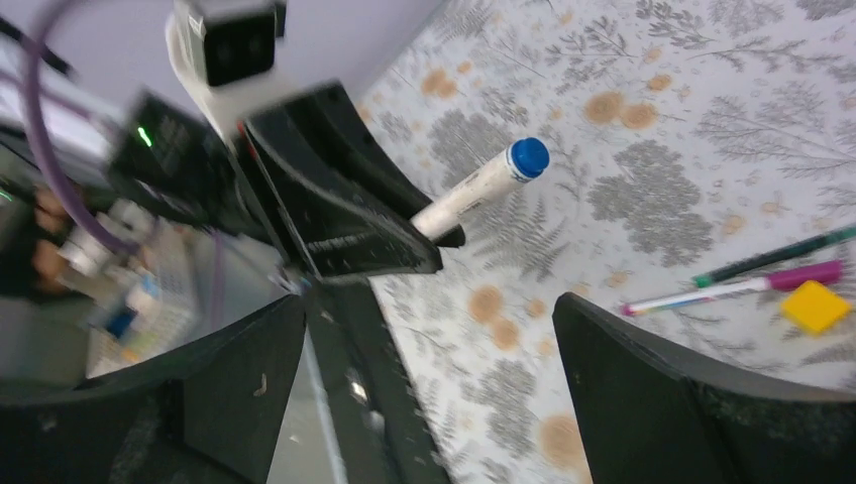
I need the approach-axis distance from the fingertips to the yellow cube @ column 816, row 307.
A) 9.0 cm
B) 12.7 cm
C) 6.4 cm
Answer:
C)
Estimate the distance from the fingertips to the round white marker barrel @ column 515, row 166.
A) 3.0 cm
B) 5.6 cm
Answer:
B)
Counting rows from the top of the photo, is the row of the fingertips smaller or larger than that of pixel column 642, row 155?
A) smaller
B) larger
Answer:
B)
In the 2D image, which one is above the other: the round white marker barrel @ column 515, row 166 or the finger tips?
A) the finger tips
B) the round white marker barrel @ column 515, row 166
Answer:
B)
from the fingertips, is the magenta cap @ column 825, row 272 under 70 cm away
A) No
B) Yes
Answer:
B)
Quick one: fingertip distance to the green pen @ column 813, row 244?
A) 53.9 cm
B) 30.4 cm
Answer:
B)
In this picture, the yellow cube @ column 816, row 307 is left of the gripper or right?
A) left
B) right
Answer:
B)
